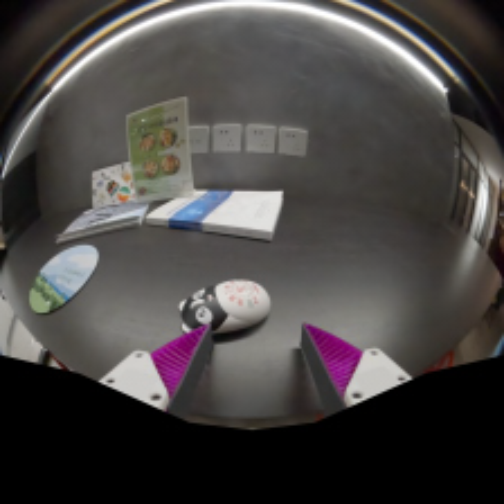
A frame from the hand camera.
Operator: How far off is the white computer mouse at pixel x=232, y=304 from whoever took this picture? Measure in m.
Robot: 0.185
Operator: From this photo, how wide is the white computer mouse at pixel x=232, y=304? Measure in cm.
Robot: 4.6
